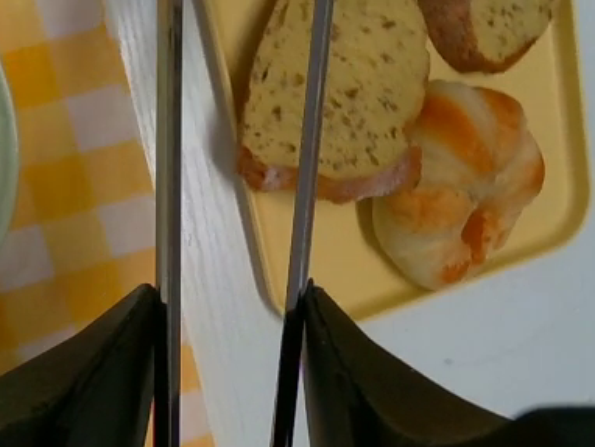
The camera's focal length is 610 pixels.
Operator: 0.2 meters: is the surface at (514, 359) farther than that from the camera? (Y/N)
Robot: Y
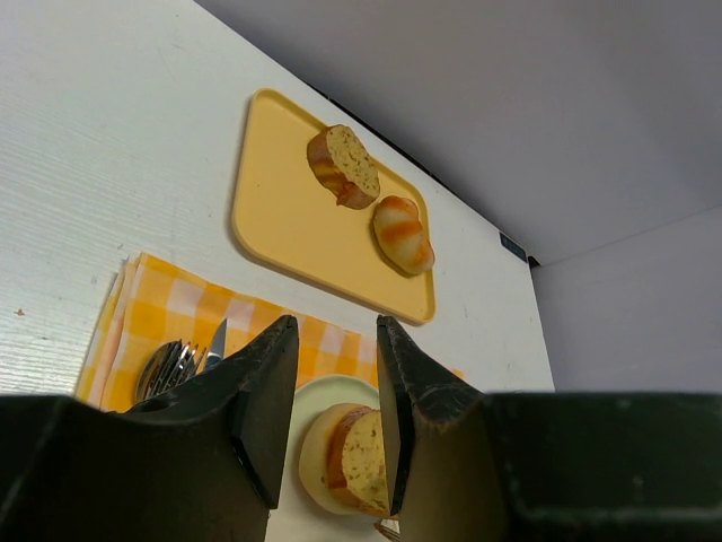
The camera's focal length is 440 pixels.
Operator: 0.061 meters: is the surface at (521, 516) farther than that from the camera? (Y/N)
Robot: N
